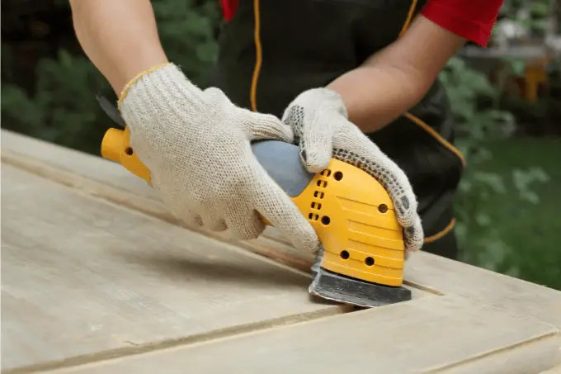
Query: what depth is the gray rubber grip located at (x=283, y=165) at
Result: About 34.1 in.
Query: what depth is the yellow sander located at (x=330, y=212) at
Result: About 33.5 in.
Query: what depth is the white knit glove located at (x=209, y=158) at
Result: About 33.6 in.
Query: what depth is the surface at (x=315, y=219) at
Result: About 33.8 in.
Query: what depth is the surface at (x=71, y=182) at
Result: About 47.6 in.
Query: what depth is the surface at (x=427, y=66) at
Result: About 43.5 in.
